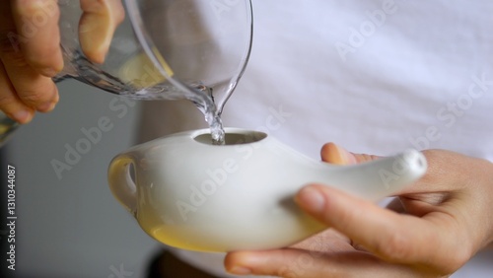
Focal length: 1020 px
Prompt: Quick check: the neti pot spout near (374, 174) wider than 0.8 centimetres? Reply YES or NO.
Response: YES

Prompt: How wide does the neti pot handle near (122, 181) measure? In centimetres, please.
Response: 1.4 centimetres

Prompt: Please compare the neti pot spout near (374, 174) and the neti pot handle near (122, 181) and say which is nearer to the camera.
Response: the neti pot spout

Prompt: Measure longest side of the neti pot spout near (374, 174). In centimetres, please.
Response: 6.0 centimetres

